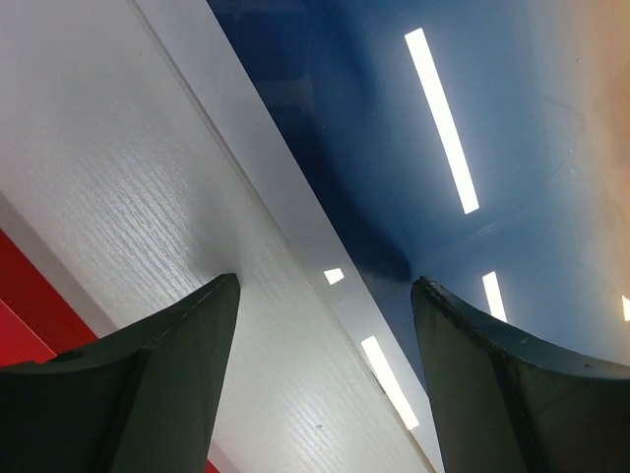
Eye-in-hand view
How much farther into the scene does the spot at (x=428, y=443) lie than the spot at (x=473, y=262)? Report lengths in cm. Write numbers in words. Five centimetres.
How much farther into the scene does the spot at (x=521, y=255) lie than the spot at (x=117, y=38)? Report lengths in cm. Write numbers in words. Five centimetres.
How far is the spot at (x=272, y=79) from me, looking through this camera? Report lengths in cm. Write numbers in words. Twelve centimetres.
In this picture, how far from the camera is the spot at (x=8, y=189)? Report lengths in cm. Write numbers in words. Twelve centimetres.
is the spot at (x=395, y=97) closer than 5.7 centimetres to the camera No.
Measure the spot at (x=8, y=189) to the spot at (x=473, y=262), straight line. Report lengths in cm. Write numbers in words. Seventeen centimetres.
